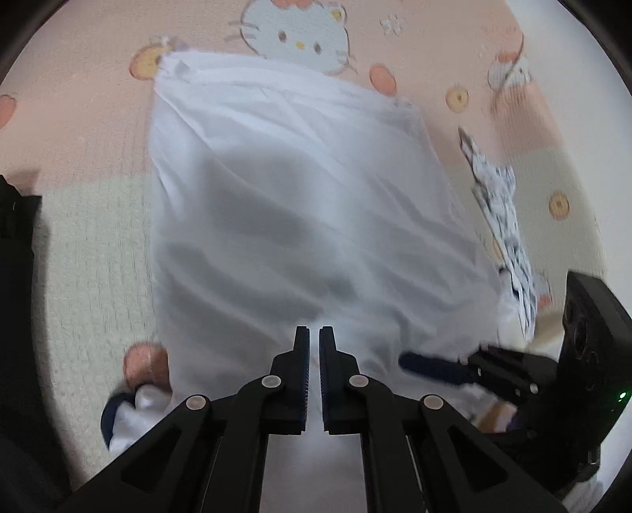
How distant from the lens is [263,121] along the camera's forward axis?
209 millimetres

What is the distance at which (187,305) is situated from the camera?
15.4 cm

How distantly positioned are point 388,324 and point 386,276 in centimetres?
4.6

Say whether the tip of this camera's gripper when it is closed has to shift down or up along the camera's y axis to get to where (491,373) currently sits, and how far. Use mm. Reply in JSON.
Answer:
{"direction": "down", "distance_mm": 32}

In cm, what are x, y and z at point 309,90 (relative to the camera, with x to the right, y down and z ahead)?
(-0.5, -22.3, 24.9)

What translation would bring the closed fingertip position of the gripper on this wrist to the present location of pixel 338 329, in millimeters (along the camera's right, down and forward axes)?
(20, 17, 63)

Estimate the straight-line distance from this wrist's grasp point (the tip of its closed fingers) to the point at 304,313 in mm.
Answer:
55

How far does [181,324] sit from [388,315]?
0.177 meters

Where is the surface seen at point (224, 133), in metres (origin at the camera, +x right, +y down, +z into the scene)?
(-0.083, -0.123, 0.190)

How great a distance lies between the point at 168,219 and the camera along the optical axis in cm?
16.0

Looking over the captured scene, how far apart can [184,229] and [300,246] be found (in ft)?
0.308

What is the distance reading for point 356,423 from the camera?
0.226ft

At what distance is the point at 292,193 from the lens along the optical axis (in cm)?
20.6

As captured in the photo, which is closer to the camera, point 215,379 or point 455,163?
point 215,379

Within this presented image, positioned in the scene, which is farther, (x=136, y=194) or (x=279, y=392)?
(x=136, y=194)

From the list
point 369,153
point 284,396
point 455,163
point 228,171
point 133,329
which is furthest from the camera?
point 455,163

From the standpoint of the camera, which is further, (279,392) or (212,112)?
(212,112)

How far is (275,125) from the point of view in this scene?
214mm

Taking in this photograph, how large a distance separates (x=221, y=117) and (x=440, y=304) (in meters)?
0.302

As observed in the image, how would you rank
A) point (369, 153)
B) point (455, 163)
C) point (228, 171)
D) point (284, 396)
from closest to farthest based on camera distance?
point (284, 396)
point (228, 171)
point (369, 153)
point (455, 163)

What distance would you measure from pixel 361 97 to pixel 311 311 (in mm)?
310

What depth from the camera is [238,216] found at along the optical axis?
18.2 cm

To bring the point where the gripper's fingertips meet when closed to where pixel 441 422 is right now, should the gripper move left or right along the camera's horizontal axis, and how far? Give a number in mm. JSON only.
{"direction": "right", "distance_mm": 40}

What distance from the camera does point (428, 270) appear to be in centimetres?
24.5

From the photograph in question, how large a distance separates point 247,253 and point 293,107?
0.581 ft

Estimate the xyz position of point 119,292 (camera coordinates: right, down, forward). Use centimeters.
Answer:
(-14.2, 1.9, 13.4)

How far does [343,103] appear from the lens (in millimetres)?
268
